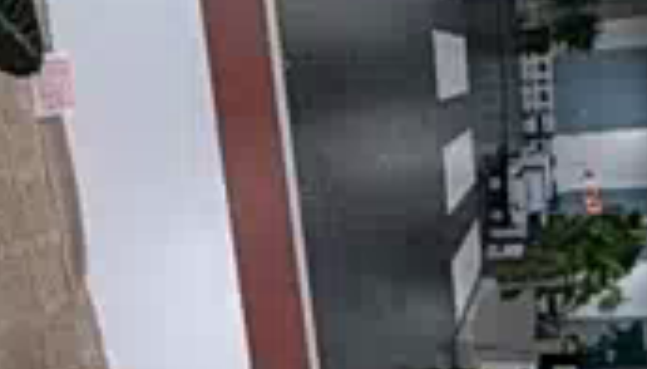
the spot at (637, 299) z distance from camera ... 1103.3 cm
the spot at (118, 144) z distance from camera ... 44.8 cm
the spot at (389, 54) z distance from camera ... 503.7 cm
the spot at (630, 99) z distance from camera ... 1148.1 cm
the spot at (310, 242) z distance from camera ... 340.3 cm
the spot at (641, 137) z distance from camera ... 1135.3 cm
